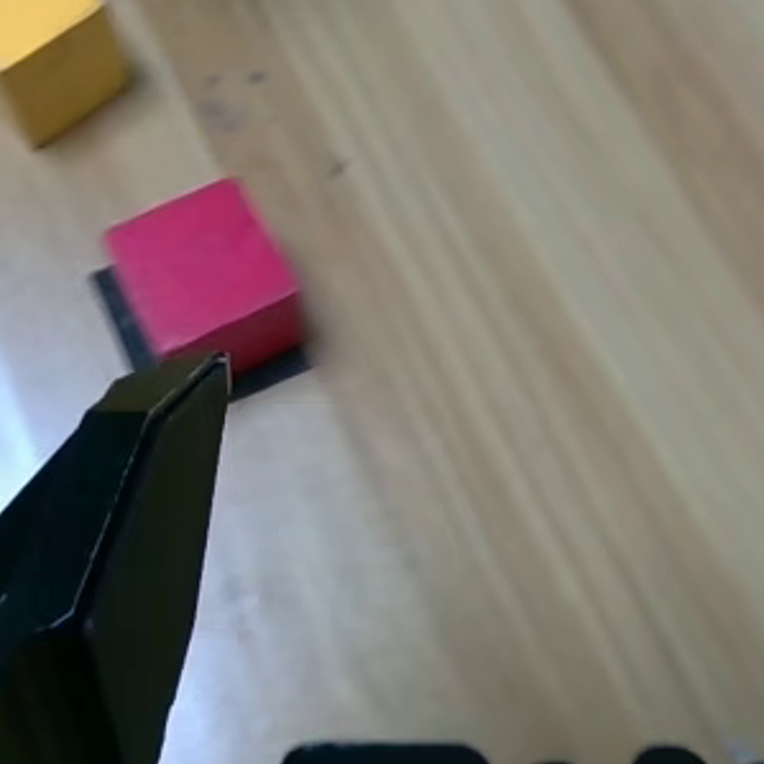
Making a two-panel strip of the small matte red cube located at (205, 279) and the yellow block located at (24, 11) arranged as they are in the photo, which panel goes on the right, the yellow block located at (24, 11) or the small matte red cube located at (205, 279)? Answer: the small matte red cube
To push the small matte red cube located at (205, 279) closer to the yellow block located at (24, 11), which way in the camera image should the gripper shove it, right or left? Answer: left
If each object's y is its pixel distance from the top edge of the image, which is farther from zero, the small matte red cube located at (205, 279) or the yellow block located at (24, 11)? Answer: the small matte red cube
